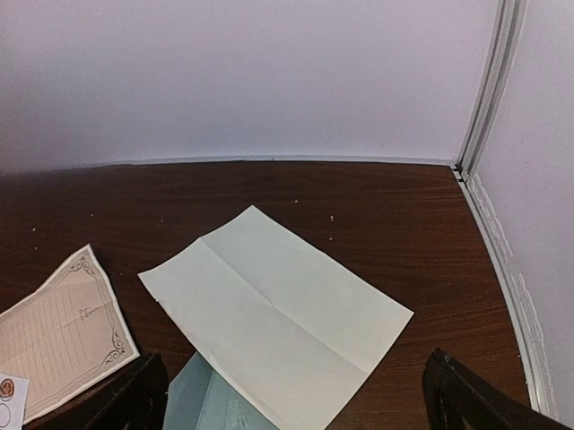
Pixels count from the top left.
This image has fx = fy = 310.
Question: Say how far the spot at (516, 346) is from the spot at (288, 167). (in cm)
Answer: 41.8

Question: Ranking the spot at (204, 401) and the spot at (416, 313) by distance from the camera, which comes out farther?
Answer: spot at (416, 313)

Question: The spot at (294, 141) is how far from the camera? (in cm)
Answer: 51.2

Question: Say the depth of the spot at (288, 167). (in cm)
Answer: 49.1

